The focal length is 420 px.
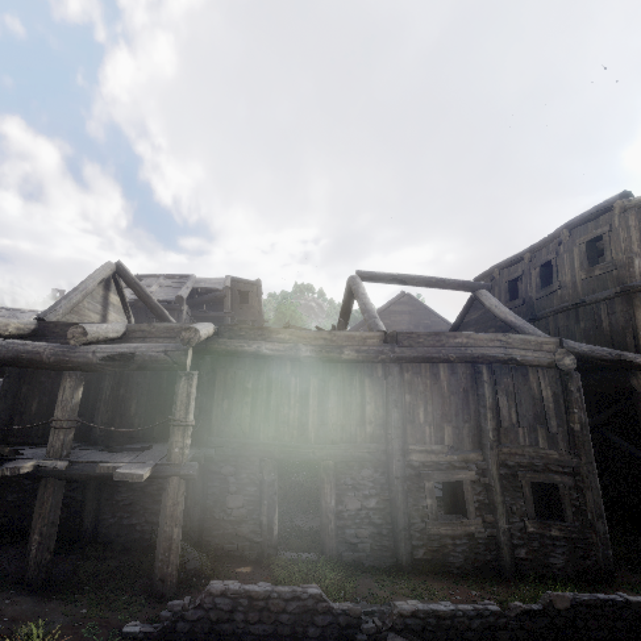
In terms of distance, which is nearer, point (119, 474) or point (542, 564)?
point (119, 474)

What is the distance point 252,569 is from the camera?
29.4 ft

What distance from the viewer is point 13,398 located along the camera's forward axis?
9.71m

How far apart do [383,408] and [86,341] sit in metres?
7.06

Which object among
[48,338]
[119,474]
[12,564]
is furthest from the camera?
[48,338]

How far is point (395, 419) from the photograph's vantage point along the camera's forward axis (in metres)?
10.6

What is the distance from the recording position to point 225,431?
33.2 ft

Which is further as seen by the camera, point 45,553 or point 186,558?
point 186,558

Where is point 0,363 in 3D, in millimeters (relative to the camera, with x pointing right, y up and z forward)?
(-6364, -878, 7896)

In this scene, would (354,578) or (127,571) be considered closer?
(127,571)

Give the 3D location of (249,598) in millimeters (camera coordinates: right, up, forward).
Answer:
(-1105, -4305, 6218)

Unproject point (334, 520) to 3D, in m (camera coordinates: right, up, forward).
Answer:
(0.33, -4.83, 9.91)

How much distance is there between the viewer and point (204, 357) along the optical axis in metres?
10.4

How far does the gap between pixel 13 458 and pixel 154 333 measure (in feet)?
13.6

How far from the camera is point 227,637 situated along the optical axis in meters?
6.06

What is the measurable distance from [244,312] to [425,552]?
22008 mm

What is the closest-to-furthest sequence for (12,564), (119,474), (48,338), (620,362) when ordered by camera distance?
(119,474) < (12,564) < (48,338) < (620,362)

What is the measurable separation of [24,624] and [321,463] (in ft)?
20.9

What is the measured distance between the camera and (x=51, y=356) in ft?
26.0

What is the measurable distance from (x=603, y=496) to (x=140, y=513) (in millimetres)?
16200

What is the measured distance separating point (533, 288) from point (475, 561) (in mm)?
11168

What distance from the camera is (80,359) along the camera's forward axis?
796cm

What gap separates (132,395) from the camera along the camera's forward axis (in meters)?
10.1
